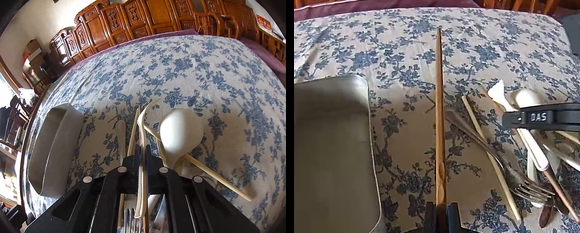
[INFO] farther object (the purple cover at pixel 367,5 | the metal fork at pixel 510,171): purple cover
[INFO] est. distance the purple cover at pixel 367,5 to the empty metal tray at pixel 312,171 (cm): 96.1
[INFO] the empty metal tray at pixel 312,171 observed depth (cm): 25.3
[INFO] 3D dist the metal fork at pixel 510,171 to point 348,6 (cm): 103.5
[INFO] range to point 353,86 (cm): 30.3
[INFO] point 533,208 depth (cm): 23.8
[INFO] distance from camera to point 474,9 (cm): 70.3
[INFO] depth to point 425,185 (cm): 25.3
